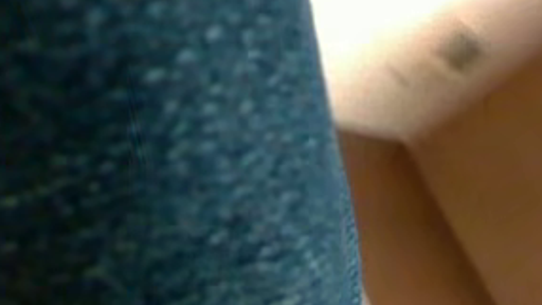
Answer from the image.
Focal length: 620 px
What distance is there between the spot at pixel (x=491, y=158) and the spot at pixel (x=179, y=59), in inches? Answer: 42.6 in
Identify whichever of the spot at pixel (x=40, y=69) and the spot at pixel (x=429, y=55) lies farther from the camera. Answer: the spot at pixel (x=429, y=55)
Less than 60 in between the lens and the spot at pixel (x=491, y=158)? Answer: yes
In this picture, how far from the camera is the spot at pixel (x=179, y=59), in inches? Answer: 2.2 in
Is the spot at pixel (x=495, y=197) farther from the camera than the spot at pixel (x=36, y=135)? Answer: yes
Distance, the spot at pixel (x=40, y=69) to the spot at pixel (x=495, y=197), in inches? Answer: 42.9 in
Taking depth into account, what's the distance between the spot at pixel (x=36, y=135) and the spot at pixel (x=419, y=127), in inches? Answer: 44.2 in
